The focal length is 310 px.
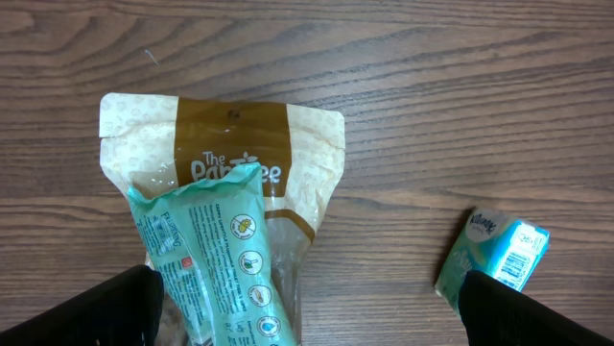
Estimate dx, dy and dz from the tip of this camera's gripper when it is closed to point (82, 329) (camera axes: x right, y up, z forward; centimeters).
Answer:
(-4.7, 0.1, -2.9)

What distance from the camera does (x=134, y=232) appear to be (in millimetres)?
222

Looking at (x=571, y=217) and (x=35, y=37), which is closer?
(x=35, y=37)

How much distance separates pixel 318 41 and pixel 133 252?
7.88 inches

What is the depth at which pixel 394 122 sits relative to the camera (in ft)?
0.76

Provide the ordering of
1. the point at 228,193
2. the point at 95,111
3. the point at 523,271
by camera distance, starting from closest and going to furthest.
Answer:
1. the point at 228,193
2. the point at 523,271
3. the point at 95,111

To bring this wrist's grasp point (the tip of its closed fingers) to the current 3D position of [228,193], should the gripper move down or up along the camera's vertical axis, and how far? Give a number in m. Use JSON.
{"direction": "up", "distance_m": 0.024}

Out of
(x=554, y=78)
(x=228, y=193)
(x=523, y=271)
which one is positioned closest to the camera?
(x=228, y=193)

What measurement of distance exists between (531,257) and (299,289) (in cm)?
15.4

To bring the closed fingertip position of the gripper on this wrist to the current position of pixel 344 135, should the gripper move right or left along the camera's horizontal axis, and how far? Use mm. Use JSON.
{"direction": "right", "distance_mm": 28}

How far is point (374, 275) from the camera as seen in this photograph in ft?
0.79

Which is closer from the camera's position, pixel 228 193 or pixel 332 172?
pixel 228 193

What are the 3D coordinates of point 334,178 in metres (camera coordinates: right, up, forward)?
(0.018, -0.003, 0.217)

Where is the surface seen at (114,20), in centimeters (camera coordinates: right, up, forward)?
(-13.1, 10.3, 20.8)

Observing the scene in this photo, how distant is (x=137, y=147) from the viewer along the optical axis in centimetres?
18.1

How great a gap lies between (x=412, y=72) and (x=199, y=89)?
0.15 m

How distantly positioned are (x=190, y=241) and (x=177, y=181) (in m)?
0.04

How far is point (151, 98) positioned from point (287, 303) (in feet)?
0.49

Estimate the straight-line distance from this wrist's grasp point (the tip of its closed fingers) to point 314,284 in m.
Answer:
0.15

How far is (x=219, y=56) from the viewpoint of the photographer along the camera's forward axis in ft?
0.71

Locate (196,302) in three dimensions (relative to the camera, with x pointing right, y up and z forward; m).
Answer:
(-0.061, -0.071, 0.170)

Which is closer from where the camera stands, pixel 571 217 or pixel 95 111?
pixel 95 111

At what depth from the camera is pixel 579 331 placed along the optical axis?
6.1cm

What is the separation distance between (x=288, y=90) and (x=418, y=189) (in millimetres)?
122

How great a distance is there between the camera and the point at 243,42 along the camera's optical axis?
0.711 feet

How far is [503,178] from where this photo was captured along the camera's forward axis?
243 mm

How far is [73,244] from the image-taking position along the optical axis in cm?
21.9
